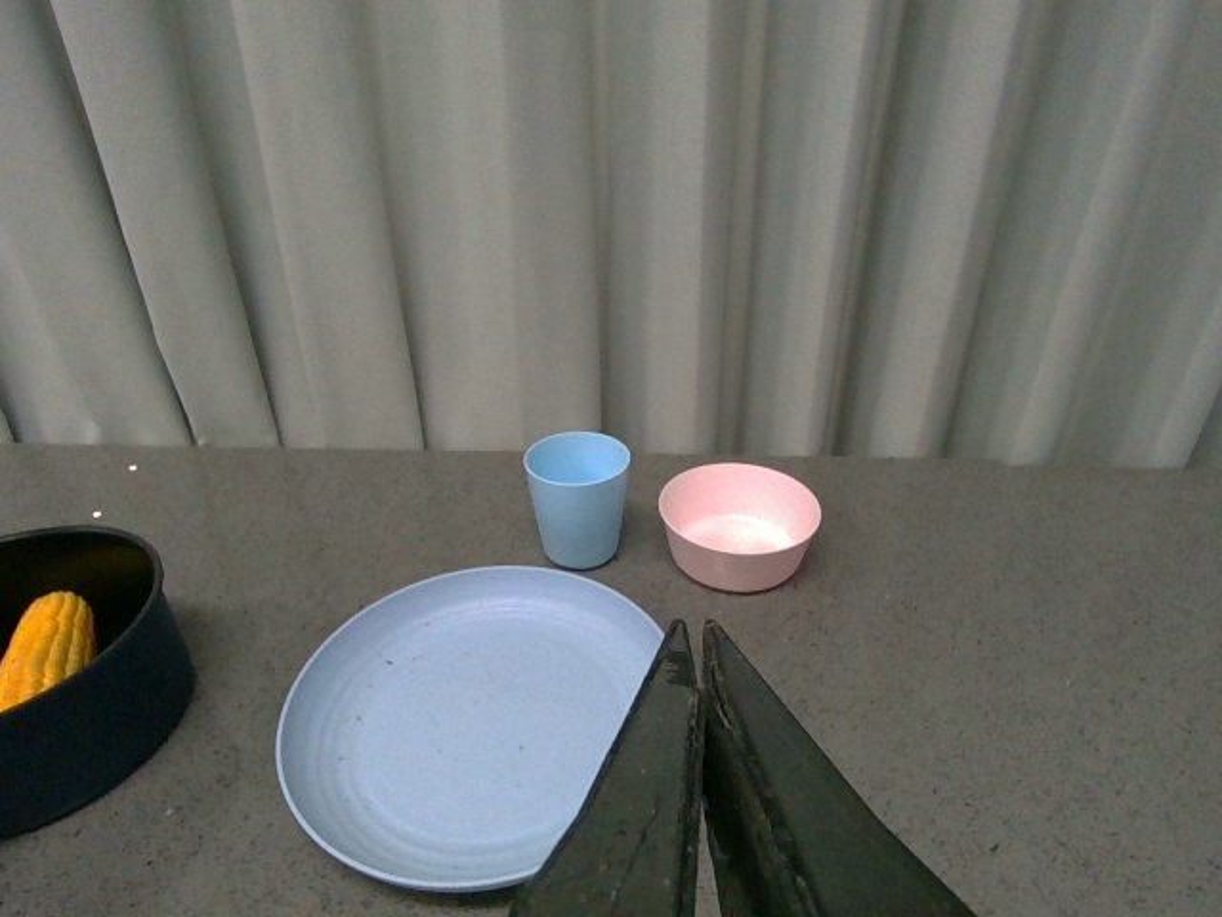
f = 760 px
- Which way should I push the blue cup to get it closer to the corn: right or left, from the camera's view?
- left
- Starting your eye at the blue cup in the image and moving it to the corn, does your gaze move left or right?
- left
